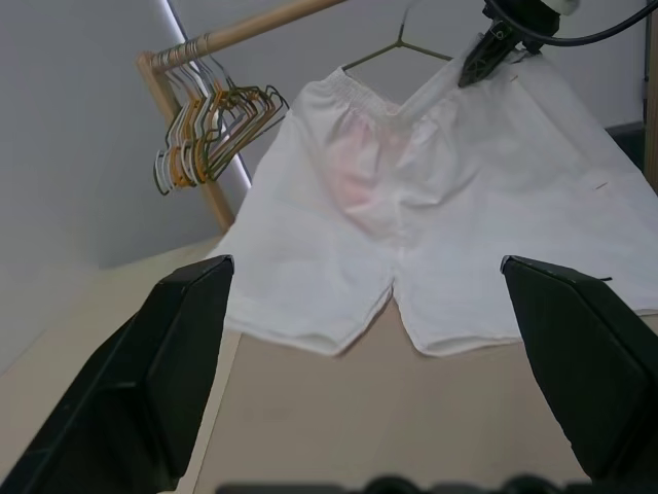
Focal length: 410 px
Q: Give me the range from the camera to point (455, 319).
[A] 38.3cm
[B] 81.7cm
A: [A] 38.3cm
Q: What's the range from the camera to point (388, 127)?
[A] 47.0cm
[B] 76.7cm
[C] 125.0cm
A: [A] 47.0cm
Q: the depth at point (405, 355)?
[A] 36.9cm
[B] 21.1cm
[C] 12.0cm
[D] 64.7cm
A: [A] 36.9cm
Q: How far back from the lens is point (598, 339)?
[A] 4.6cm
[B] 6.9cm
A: [B] 6.9cm
